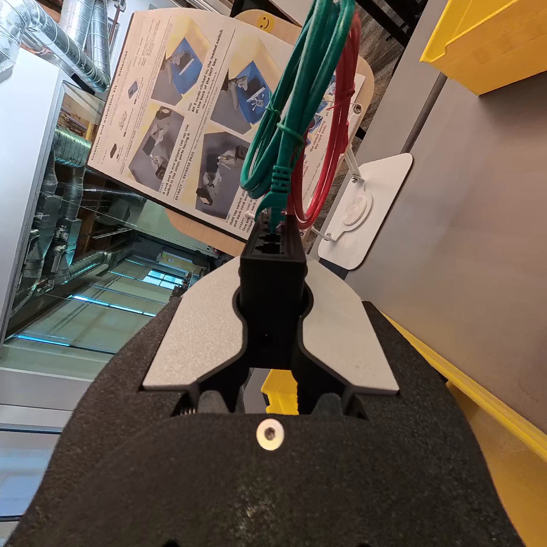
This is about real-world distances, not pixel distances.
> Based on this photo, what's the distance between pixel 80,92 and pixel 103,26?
3.6 ft.
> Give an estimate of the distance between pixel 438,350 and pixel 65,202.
15.1 ft.
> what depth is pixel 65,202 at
11.0 ft.
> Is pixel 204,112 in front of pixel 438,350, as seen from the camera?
No.
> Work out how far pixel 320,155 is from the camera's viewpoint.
1.1 ft.
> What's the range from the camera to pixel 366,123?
6.5 ft.
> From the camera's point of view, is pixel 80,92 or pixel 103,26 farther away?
Pixel 103,26.
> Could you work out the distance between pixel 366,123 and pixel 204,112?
7.0 ft.
